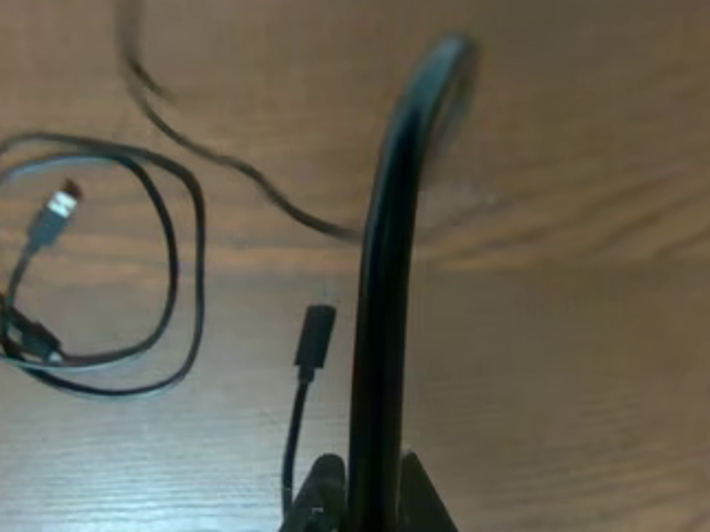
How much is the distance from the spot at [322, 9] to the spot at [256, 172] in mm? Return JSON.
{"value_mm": 111}
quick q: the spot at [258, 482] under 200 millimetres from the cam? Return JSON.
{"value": false}
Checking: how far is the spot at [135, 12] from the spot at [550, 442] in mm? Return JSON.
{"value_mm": 373}
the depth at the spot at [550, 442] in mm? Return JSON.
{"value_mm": 450}
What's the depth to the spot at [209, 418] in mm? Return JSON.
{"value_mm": 434}
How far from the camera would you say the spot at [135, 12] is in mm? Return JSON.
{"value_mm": 437}
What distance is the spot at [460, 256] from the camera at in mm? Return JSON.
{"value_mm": 449}
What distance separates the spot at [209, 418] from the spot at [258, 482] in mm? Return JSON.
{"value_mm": 49}
